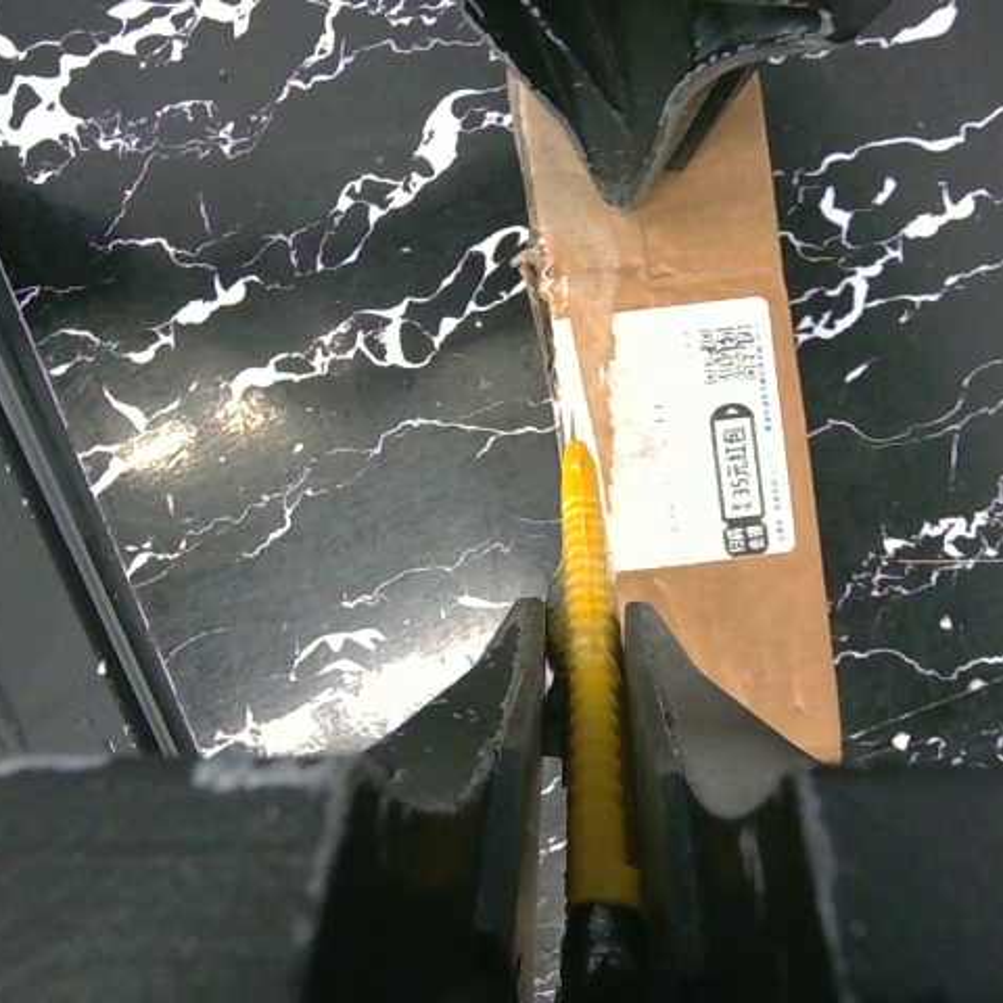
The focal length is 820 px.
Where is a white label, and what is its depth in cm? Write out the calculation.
Position in the image: (701, 485)
Endpoints: (677, 308), (704, 561)
Apparent size = sqrt((704 - 677)**2 + (561 - 308)**2) = 254 px
Actual size ~ 7.5 cm
Depth = focal length * actual size / apparent size = 820 * 7.5 / 254 = 24.2 cm
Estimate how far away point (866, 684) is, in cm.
31.6
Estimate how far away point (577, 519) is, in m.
0.16
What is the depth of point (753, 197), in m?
0.24
